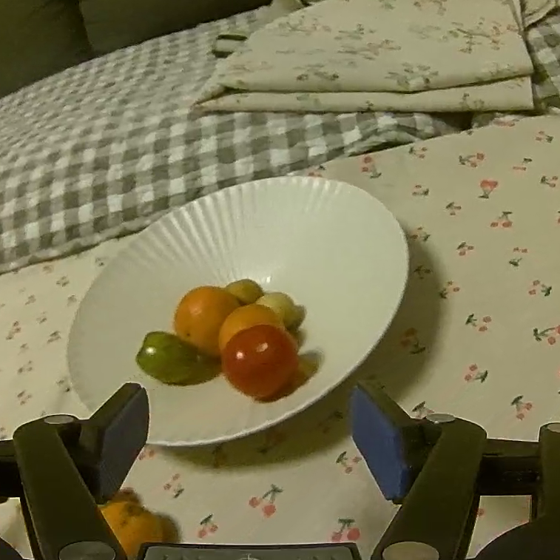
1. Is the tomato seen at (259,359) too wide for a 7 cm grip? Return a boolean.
false
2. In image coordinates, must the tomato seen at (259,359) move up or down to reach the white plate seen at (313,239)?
up
